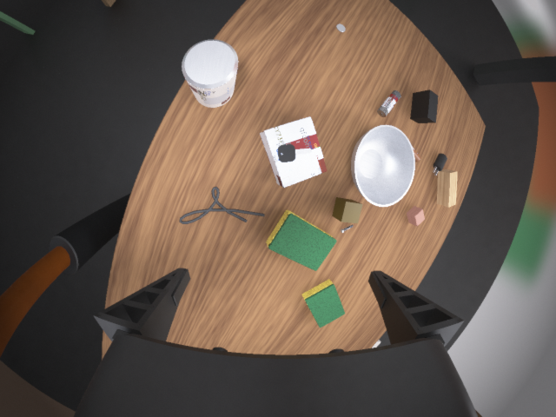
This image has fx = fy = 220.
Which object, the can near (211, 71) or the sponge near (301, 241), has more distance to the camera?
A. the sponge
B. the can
A. the sponge
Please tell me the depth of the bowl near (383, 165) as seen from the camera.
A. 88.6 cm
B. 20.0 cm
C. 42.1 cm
C. 42.1 cm
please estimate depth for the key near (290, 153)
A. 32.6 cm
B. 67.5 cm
A. 32.6 cm
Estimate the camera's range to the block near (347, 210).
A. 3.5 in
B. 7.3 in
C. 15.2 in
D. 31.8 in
C. 15.2 in
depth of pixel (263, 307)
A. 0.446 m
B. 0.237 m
A. 0.446 m
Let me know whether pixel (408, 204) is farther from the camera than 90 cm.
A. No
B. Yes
A. No
